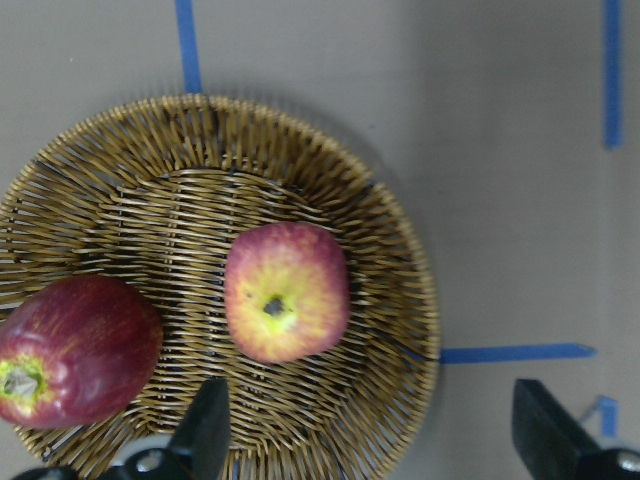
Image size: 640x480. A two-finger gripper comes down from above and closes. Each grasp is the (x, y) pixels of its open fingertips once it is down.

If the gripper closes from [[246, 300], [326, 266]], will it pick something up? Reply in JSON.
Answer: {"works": false, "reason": "too_narrow"}

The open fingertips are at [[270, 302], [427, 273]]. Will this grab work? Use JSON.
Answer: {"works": false, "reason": "finger_hits_object"}

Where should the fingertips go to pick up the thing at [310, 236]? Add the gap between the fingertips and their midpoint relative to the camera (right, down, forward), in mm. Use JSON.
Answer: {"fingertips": [[208, 295], [365, 269]], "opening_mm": 90, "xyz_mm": [-24, 24, 262]}

